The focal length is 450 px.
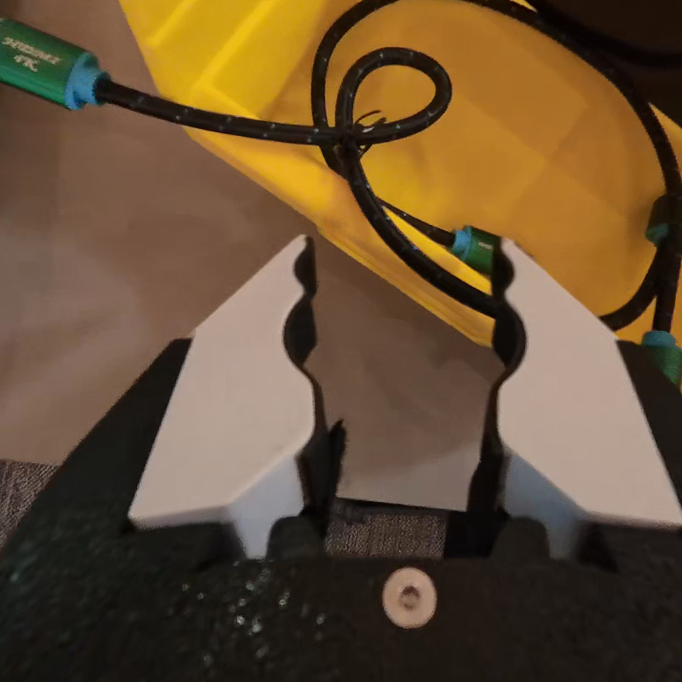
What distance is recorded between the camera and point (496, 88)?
0.193 m

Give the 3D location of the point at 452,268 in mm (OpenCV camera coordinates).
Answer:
(40, -26, 149)

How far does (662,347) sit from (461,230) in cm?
9.5

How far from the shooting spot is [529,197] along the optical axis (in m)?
0.196

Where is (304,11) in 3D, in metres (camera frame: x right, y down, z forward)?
(-0.013, -0.132, 0.166)

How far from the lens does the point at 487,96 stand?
0.194 m

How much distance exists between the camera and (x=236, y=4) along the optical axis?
139 mm

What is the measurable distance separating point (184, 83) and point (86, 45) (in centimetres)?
9.6

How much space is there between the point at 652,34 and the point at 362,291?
165 mm

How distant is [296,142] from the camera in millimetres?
141

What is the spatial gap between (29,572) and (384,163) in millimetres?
182

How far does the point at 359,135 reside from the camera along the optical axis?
0.142 metres

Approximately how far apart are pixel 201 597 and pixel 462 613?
1.12 inches

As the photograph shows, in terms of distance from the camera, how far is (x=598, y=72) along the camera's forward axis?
190 millimetres

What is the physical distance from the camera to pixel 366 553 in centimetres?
92.3

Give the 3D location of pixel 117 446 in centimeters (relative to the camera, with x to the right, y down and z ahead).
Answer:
(-3.3, 1.5, 7.9)

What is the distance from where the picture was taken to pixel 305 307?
107 mm
